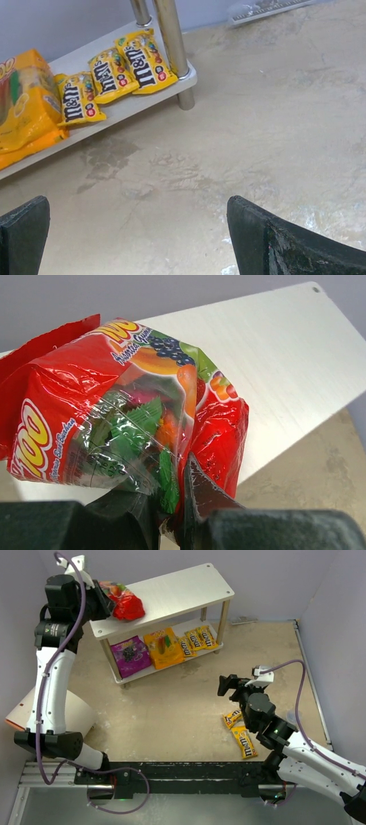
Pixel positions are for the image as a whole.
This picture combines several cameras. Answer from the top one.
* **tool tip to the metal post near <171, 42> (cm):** 29.2
